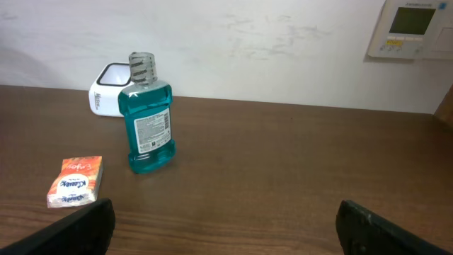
**Question:** Which way is the bottle at (149, 116) from the fingertips, left or right, and how far in millimetres? Roughly is fine. Answer in JSON. Positive means left.
**Answer:** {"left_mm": 105}

**Question:** How far should the end effector advance along its axis to be level with the box at (76, 181) in millimetres? Roughly is fine. Answer in JSON.
**Answer:** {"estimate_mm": 161}

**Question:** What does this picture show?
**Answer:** A wooden tabletop against a white wall holds a bottle of blue-green liquid, a white object with a dark panel and an orange-and-white packet, with a device with a screen on the wall and two dark gripper fingers at the bottom edge.

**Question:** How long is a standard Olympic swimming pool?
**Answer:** 50 metres

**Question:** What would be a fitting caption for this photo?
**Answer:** A teal bottle and a small orange-and-white packet sit on a dark wooden table.

